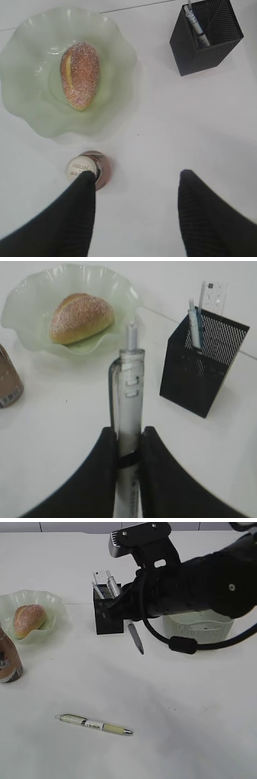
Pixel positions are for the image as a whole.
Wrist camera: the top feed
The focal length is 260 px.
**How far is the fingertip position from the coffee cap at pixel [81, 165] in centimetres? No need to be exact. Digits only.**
17

